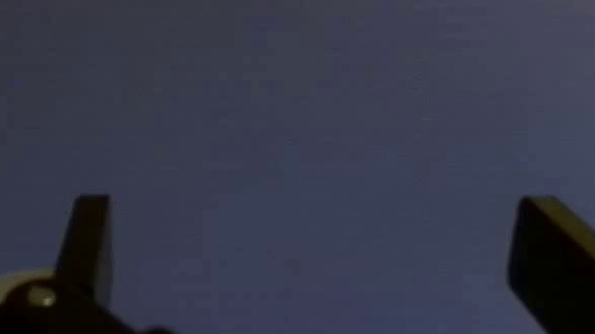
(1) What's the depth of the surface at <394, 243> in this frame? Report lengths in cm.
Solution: ~40.1 cm
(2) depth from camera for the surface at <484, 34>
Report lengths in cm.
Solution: ~53.0 cm
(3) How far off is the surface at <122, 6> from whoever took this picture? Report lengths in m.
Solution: ~0.545 m
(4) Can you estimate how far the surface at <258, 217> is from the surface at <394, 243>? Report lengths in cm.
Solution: ~7.1 cm
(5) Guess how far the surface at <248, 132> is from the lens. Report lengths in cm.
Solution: ~45.4 cm
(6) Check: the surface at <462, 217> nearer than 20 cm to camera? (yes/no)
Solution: No
